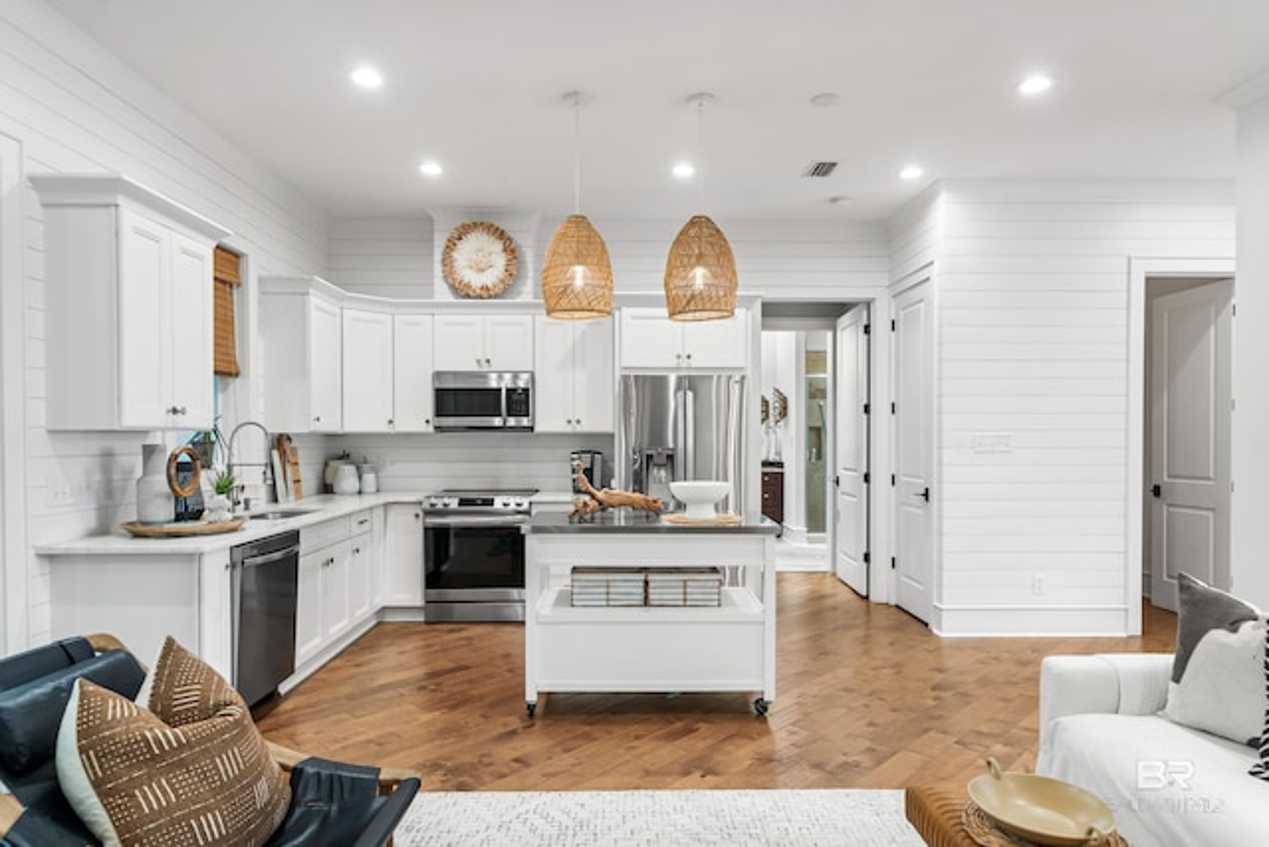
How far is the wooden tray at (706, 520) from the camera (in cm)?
364.7
